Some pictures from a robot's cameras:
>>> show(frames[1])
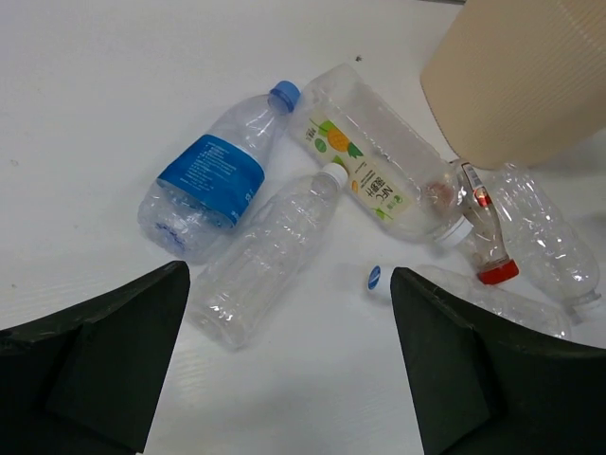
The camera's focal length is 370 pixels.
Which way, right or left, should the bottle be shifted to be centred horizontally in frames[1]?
right
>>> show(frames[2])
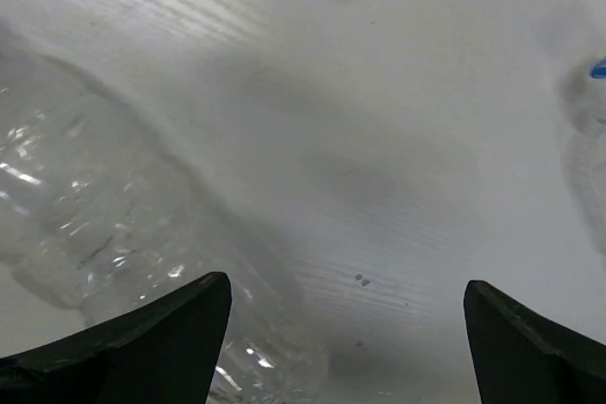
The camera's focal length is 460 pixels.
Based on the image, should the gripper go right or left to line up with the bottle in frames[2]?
left
